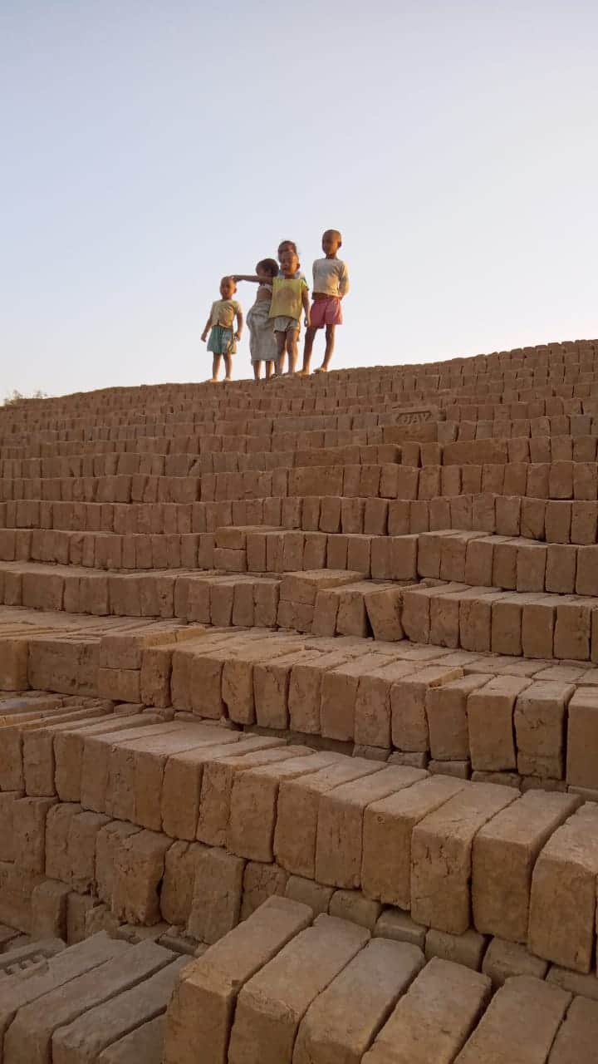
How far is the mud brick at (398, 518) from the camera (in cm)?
582.4
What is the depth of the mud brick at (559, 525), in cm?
508.2
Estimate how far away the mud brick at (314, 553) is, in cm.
569.9
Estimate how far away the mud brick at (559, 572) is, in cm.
456.2
